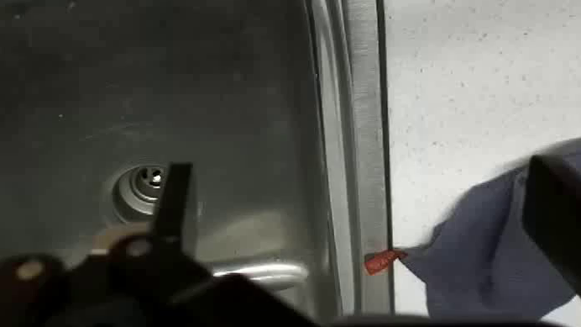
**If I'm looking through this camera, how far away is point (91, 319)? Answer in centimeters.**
Approx. 10.6 cm.

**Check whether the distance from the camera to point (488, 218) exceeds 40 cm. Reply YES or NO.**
YES.

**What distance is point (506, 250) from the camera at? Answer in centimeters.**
Approx. 52.9 cm.

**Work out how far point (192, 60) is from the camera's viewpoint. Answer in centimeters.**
Approx. 57.7 cm.

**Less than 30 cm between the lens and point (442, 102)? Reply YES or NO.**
NO.

